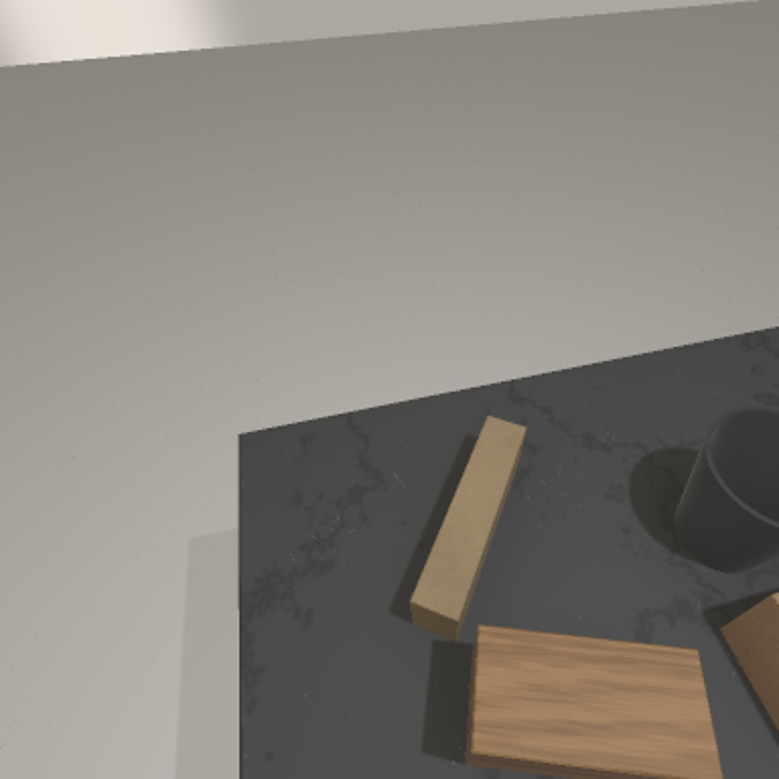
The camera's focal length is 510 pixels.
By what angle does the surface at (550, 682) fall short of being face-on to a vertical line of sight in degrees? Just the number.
0

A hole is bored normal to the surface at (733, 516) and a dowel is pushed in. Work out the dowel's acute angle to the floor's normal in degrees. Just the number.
83

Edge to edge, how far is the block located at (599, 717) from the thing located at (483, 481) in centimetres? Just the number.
1.2

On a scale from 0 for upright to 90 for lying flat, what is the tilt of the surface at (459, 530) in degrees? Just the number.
90

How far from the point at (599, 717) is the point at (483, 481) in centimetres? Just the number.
14.1

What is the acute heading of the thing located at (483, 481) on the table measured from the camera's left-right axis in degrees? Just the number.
65

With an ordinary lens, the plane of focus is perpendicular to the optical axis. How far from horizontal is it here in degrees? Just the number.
40

